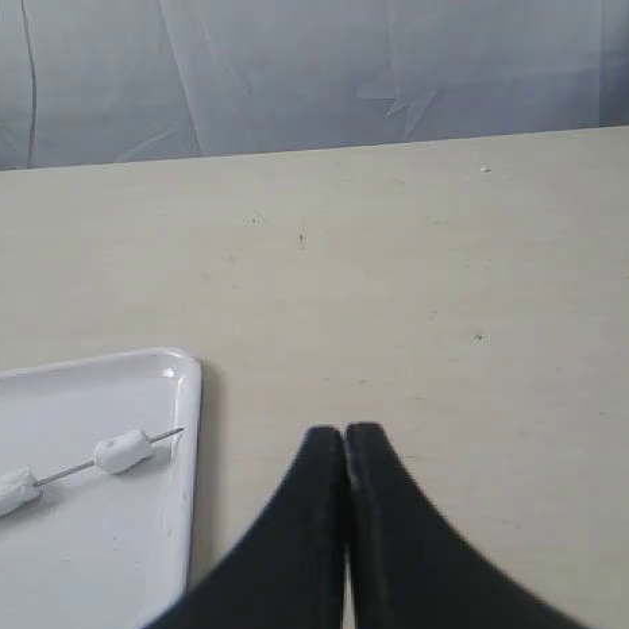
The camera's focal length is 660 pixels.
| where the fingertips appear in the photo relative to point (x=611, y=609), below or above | Above |
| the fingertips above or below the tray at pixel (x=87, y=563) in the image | Above |
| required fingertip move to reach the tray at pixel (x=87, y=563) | Left by 11.6 cm, down by 15.2 cm, forward by 15.0 cm |
